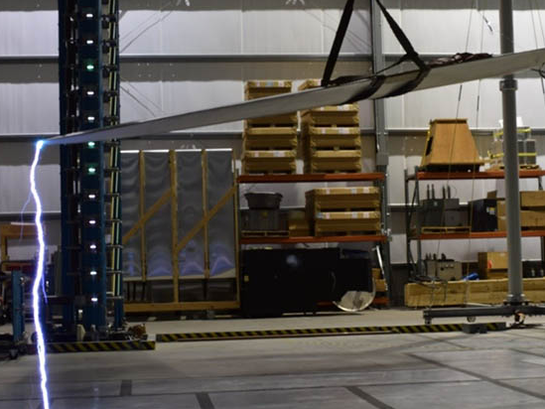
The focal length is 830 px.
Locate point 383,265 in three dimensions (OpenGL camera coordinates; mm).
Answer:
(2339, -1285, -17342)

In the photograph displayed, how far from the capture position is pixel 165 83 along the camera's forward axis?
1750cm

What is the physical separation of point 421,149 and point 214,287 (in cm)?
559

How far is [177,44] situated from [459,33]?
6232mm

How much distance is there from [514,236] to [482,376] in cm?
498

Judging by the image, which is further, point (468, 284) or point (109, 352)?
point (468, 284)

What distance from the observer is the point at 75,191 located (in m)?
10.5

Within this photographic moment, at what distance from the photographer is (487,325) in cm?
1173

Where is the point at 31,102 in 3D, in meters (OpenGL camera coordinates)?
(-5.03, 2.12, -17.26)

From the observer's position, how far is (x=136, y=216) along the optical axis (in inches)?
629

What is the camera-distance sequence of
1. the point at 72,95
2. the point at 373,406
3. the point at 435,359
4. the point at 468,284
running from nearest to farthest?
1. the point at 373,406
2. the point at 435,359
3. the point at 72,95
4. the point at 468,284

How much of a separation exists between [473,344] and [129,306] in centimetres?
766

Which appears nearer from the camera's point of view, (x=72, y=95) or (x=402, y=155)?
(x=72, y=95)

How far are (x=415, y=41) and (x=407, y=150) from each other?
244 cm

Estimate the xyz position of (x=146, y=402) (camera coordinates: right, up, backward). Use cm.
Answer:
(-98, -154, -639)

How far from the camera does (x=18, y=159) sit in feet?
56.3

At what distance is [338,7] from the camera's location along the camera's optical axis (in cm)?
1811

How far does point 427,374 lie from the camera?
759 centimetres

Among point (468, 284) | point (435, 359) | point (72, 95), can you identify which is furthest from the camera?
point (468, 284)

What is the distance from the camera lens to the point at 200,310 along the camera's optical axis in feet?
52.8

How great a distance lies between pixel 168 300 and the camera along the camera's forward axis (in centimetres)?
1600

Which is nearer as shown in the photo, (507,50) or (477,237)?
(507,50)

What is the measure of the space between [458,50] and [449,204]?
378cm
